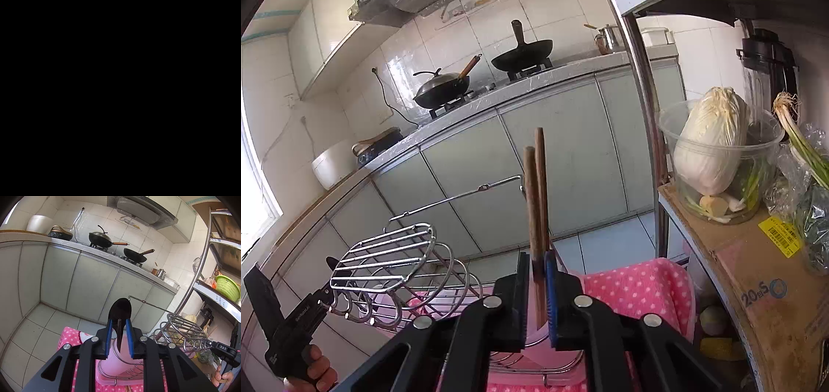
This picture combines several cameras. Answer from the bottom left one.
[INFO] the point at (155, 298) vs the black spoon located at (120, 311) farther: the point at (155, 298)
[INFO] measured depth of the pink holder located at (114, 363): 5.4 in
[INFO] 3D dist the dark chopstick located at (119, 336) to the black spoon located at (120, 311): 1.4 in
